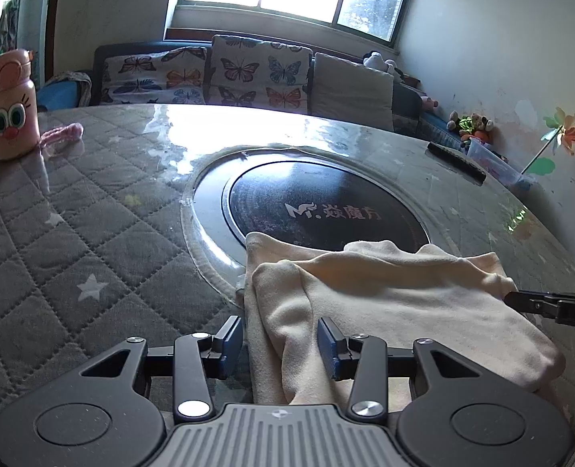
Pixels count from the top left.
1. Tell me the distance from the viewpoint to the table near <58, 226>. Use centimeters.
roughly 20.4 cm
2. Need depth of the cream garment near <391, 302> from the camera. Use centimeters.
roughly 19.6 cm
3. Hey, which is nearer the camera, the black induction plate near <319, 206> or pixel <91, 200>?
pixel <91, 200>
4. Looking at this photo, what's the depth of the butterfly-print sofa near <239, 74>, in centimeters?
roughly 154.1 cm
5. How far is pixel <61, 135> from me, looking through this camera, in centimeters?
roughly 30.2 cm
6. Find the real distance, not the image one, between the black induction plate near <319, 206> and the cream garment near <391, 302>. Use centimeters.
roughly 14.9 cm
